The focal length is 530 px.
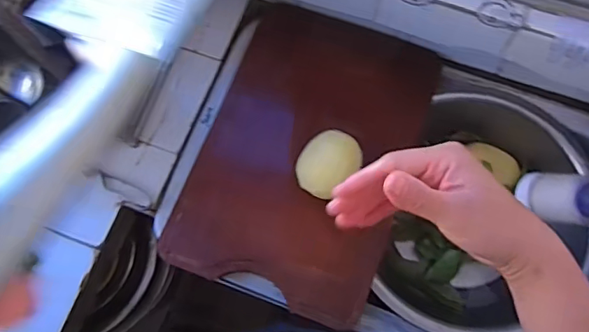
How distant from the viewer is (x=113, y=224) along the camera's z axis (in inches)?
27.38

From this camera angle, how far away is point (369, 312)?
660mm

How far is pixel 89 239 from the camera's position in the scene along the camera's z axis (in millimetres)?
674

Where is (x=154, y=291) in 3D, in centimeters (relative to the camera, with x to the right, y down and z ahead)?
(-20.3, 18.1, 77.5)

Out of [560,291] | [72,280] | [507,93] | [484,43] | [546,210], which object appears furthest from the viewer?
[507,93]

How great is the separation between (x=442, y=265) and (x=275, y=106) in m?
0.309

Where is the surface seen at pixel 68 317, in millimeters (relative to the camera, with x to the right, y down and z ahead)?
(-278, 186, 662)

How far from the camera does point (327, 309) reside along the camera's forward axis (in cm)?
63.2

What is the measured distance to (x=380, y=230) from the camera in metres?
0.647

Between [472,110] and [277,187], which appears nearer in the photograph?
[277,187]

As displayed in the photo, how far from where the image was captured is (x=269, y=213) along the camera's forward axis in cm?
67.5

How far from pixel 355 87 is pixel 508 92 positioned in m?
0.220

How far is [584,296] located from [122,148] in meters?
0.562

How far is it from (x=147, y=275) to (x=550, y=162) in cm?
58.6

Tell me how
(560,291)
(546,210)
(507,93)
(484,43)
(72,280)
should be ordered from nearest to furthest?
(560,291), (546,210), (484,43), (72,280), (507,93)

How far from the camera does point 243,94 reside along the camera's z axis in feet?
2.340

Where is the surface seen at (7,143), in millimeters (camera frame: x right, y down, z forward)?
(-83, -7, 154)

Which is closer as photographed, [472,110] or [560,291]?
[560,291]

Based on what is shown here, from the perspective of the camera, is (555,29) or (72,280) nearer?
(555,29)

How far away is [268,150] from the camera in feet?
2.286

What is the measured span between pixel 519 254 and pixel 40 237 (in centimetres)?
53.7

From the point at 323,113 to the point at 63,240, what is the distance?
0.364 metres

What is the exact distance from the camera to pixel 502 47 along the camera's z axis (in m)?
0.587
